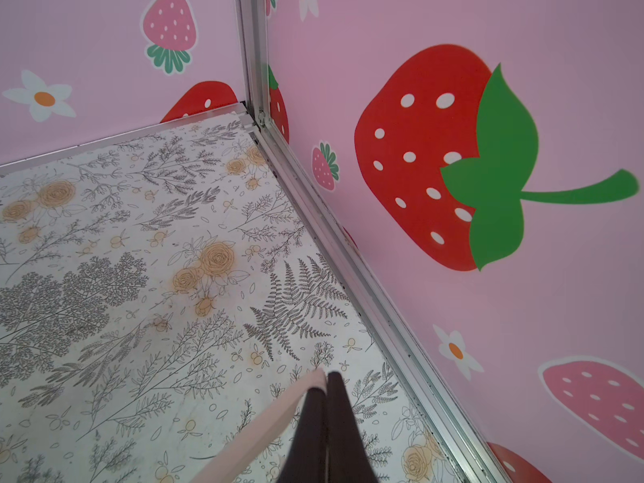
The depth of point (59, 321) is 29 cm.
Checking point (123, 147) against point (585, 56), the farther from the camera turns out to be point (123, 147).
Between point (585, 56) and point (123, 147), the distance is 50 cm.
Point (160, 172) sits 39 cm from the camera.
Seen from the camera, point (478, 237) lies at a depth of 21 cm.
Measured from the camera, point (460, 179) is 20 cm away.
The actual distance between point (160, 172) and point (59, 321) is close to 20 cm.
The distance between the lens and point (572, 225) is 15 cm.
